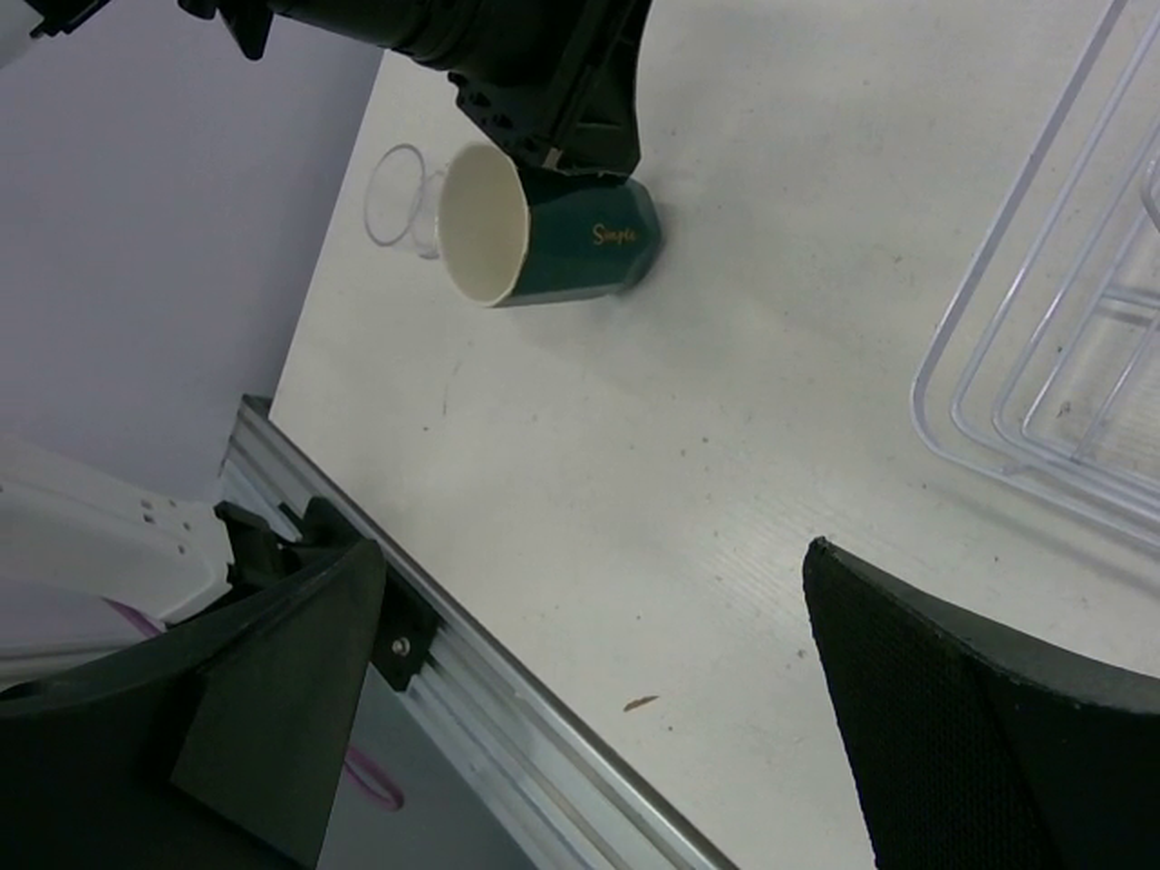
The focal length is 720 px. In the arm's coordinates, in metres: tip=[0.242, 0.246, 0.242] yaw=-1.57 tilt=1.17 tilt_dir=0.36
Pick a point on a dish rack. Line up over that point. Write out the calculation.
Dish rack: pixel (1070, 345)
Where the gripper would land: (916, 549)
Gap right in the picture ~ 0.068 m
Gap up in the picture ~ 0.083 m
Picture right, in the arm's axes = (cos(yaw), sin(yaw)) = (cos(-1.57), sin(-1.57)) = (0.001, -1.000)
Picture up, in the arm's axes = (-sin(yaw), cos(yaw)) = (1.000, 0.001)
Move = gap right * picture right + gap up * picture up = 0.068 * (0.001, -1.000) + 0.083 * (1.000, 0.001) = (0.083, -0.068) m
Target = tip + move = (0.242, 0.246) + (0.083, -0.068) = (0.325, 0.178) m
Distance to move = sqrt(0.083**2 + (-0.068)**2) = 0.107 m
Lined up before moving (within 0.02 m)? 0.107 >= 0.02, so no
